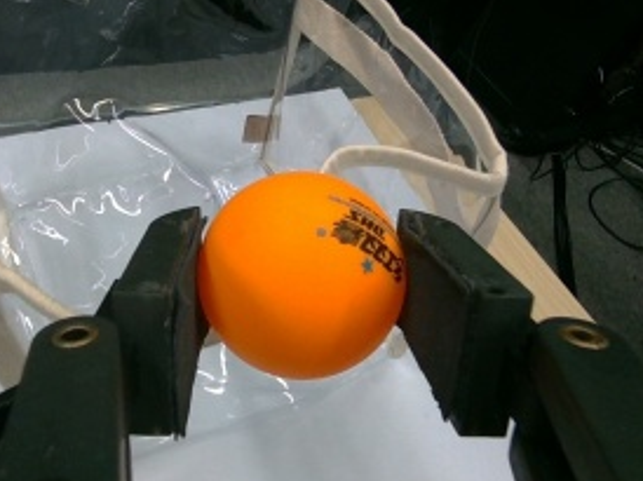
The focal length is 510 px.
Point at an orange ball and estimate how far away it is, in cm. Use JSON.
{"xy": [301, 289], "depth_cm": 8.4}
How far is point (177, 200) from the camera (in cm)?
41.0
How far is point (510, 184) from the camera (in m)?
1.467
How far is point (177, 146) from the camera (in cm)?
44.6
